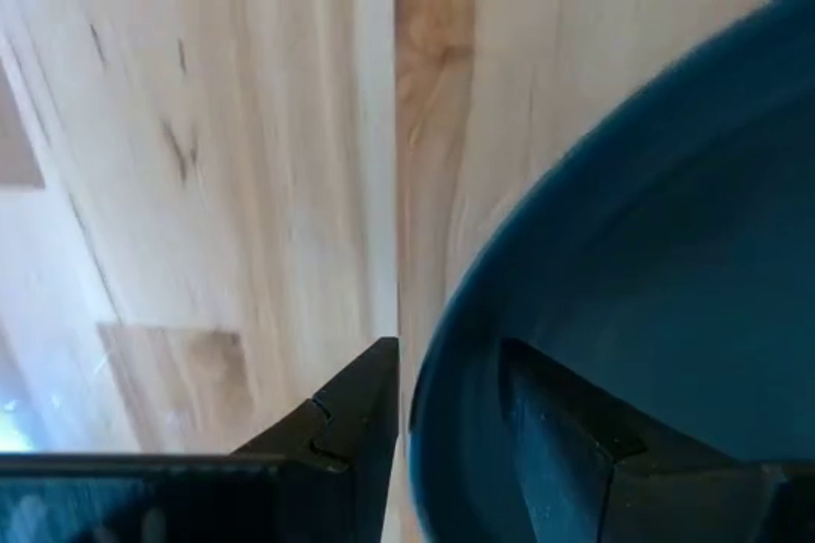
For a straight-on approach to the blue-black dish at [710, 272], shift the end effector 5.7 cm to the right and 1.9 cm up.
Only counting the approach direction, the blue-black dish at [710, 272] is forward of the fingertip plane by 0.7 cm.
